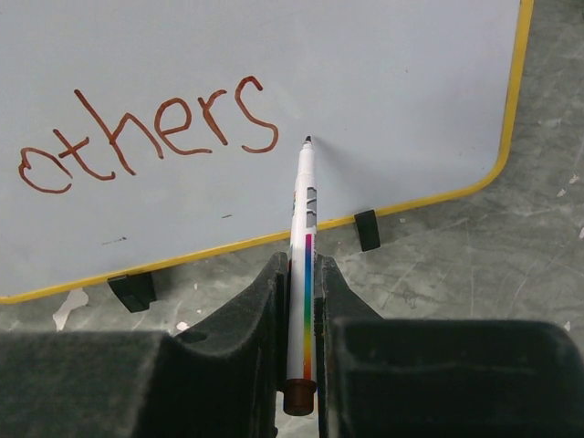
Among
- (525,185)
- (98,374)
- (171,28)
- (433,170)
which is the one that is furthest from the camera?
(525,185)

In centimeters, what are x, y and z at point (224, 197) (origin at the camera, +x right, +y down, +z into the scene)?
(-3.8, -1.2, 22.8)

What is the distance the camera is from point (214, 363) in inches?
1.87

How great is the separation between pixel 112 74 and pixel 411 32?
13.5 centimetres

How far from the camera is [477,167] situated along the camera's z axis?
0.232 meters

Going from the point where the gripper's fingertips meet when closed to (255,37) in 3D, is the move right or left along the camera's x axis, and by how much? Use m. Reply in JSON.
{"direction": "left", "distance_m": 0.021}

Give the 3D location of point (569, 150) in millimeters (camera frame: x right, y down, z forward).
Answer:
(205, -51, 275)

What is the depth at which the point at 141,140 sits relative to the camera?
0.202m

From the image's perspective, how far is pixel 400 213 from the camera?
0.279 m

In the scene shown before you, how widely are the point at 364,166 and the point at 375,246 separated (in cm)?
6.3

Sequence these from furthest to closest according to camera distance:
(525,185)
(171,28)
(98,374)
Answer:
(525,185)
(171,28)
(98,374)

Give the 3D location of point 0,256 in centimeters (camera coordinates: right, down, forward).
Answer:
(-17.3, 2.2, 24.7)

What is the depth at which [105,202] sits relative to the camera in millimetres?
229

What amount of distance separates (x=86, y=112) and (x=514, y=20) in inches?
8.05

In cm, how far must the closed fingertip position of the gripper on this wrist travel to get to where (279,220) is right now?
9.4

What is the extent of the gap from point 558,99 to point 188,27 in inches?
10.63

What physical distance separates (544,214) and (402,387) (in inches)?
11.62

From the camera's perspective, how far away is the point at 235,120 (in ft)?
0.645

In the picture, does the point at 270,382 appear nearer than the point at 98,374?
No

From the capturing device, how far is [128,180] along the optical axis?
219 millimetres

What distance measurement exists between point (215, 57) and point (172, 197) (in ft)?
0.280

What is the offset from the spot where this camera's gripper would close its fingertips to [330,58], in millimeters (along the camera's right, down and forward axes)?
(12, -92, 32)

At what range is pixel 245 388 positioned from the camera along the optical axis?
2.50 inches

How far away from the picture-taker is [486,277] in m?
0.267

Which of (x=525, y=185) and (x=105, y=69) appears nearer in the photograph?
(x=105, y=69)

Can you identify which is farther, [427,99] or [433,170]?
[433,170]

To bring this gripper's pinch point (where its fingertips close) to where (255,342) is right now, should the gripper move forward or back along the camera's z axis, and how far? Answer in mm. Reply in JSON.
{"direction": "back", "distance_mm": 74}
